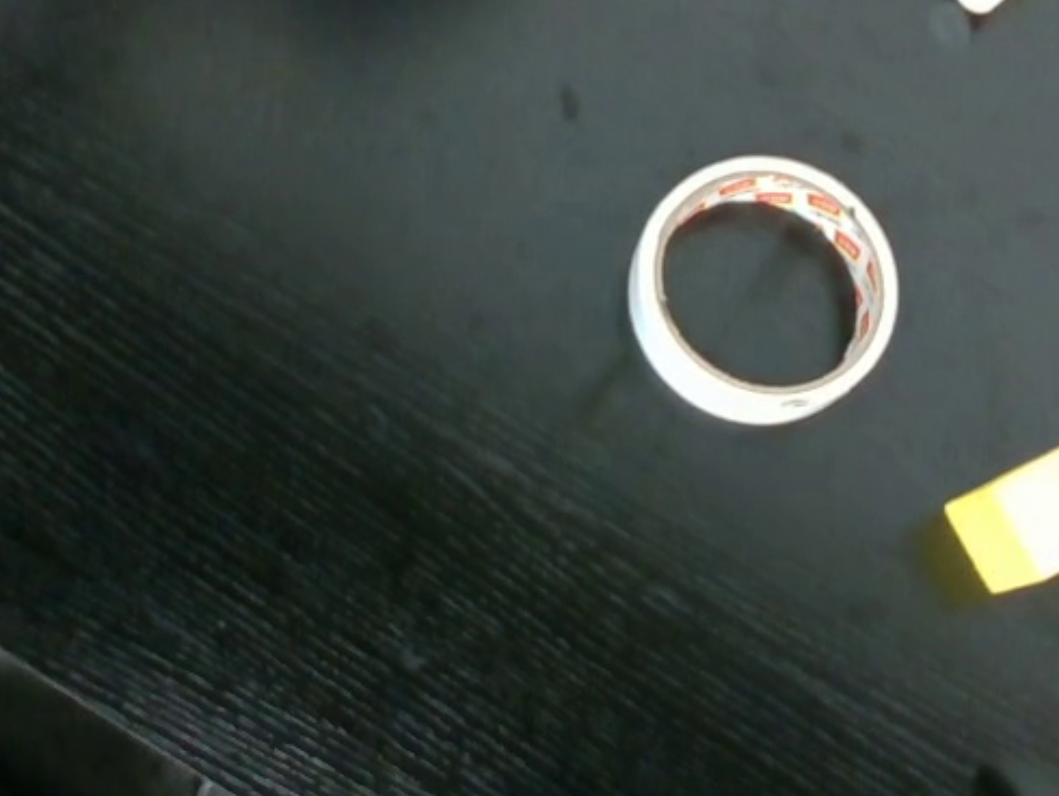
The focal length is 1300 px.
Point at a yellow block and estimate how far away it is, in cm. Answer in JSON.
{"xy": [1038, 513], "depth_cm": 43.9}
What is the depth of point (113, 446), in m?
0.426
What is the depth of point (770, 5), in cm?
50.3
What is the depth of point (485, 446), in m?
0.447
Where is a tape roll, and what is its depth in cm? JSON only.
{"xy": [660, 316], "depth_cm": 44.7}
